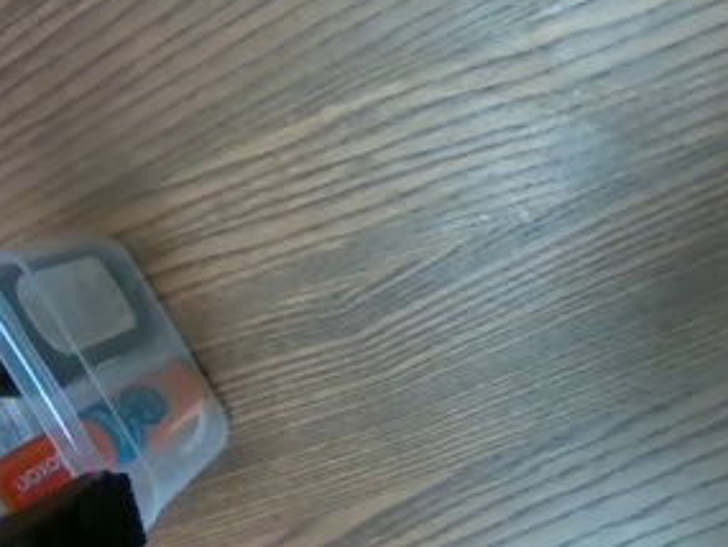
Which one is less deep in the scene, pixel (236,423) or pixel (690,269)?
pixel (690,269)
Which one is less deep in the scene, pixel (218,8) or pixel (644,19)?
pixel (644,19)
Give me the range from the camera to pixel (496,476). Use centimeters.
about 36.1 centimetres
